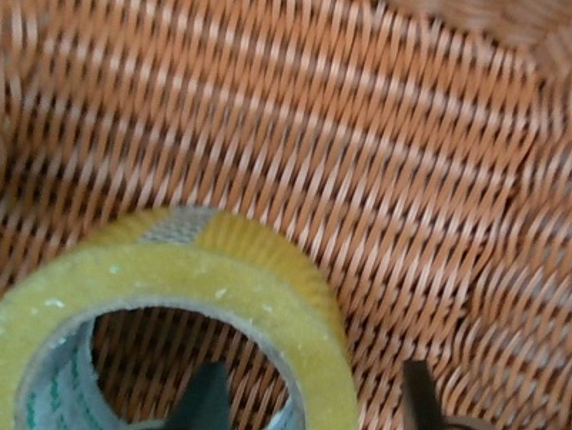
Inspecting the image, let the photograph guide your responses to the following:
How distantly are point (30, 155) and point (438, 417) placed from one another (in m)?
0.156

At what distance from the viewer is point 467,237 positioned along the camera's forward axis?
0.196 meters

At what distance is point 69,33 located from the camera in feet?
0.618

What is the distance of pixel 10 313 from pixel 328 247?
3.88 inches

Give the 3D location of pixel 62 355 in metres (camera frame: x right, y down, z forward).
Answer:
(-0.068, 0.042, 0.179)

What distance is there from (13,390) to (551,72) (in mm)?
190

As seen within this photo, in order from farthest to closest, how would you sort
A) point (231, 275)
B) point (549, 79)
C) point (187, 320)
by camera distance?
point (187, 320)
point (549, 79)
point (231, 275)

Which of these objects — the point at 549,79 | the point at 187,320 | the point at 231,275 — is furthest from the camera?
the point at 187,320

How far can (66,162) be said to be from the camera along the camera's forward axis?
0.197m

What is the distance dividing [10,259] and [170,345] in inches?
2.45

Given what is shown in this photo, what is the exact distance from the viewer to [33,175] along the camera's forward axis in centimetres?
19.8

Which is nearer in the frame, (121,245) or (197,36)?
(121,245)

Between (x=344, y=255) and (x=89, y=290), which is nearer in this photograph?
(x=89, y=290)

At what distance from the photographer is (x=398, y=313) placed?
0.202 m

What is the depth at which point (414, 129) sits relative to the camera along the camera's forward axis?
189 mm

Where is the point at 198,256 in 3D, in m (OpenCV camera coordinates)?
(-0.022, 0.010, 0.145)

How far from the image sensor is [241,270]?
0.477ft

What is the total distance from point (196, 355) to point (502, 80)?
0.487ft

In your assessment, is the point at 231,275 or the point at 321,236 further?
the point at 321,236

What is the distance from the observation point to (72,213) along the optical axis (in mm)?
199

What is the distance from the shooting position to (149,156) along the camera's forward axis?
194 millimetres

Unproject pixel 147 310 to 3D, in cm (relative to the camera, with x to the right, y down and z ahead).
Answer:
(-4.9, 3.4, 20.7)

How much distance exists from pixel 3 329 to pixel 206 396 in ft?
0.183
